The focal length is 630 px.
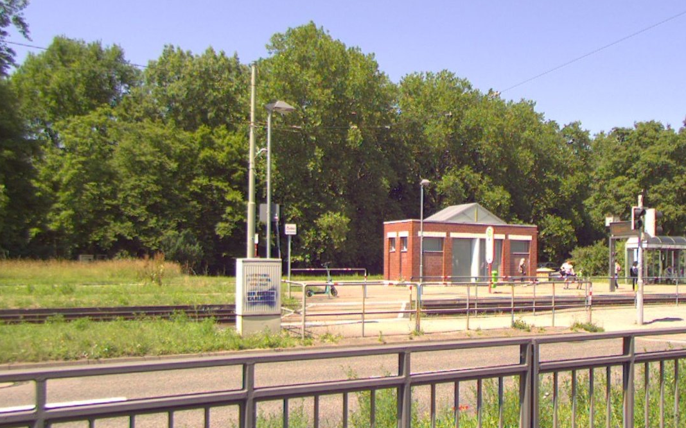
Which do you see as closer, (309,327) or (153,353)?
(153,353)

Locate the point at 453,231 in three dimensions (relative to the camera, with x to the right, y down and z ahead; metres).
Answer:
(5.96, 0.92, 33.51)

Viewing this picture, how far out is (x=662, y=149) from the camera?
58.6 metres

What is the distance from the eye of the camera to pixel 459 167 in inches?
2629

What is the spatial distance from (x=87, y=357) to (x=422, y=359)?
509 cm

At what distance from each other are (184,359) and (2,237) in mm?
38436

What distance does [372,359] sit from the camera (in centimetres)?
985

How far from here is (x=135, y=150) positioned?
51.5 meters

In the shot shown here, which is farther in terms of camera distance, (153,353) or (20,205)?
(20,205)

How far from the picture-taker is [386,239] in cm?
3463

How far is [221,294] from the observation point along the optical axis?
20395mm

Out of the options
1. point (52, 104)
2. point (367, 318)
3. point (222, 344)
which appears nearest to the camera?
point (222, 344)

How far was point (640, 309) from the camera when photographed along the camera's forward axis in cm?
1743

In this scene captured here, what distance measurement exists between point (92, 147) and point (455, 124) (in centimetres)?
3701

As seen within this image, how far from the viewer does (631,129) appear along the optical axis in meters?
64.4

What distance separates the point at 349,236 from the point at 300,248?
4946mm

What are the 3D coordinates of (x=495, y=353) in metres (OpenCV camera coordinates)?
(2.58, 2.25, 10.37)

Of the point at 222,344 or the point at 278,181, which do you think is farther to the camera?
the point at 278,181

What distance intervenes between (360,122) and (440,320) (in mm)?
45330

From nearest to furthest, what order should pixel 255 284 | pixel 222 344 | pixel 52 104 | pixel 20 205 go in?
1. pixel 222 344
2. pixel 255 284
3. pixel 20 205
4. pixel 52 104

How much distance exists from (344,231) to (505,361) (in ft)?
161

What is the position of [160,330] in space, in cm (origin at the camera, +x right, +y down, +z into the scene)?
(-310, 195, 1114)

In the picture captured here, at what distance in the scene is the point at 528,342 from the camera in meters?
11.8
